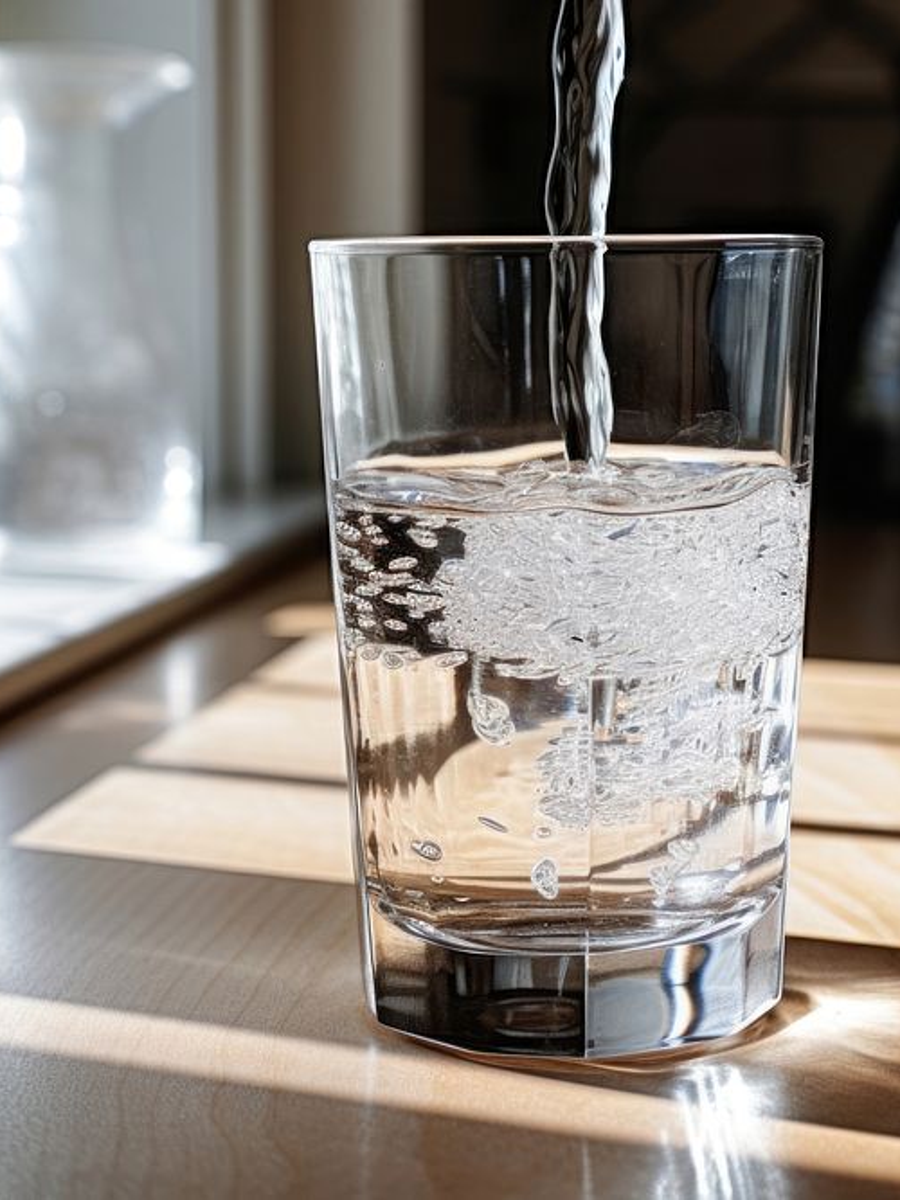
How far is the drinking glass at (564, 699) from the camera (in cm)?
38.9
